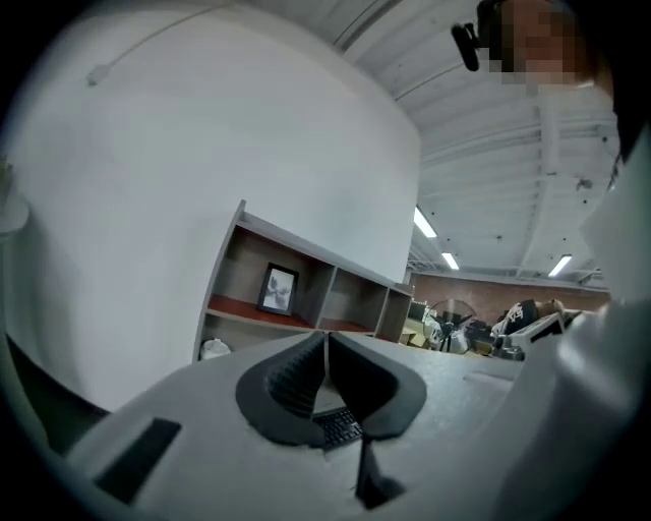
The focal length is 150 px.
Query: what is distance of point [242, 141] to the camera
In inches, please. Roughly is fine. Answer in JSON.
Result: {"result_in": 16}
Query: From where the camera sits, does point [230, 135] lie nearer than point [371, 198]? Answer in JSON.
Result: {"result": true}
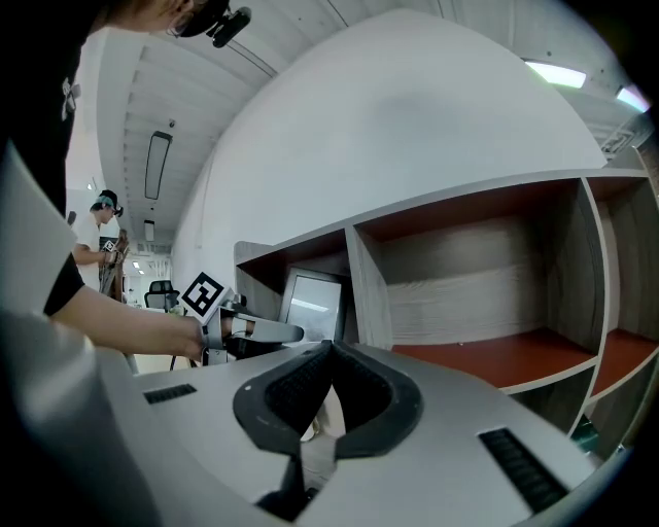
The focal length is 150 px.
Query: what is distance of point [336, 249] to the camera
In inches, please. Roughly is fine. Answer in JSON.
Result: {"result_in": 13}
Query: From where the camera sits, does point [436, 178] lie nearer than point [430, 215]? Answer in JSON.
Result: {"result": false}
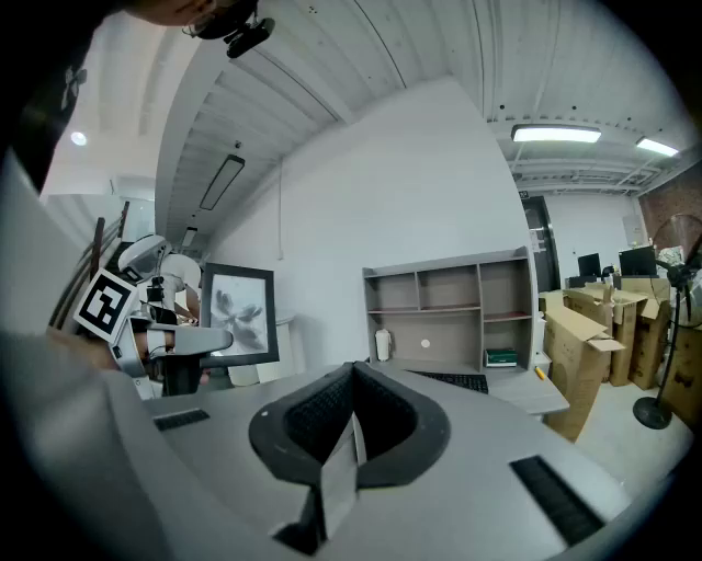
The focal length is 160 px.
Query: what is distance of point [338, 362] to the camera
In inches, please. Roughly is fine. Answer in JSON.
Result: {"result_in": 49}
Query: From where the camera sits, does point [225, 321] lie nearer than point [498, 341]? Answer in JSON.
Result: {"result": true}
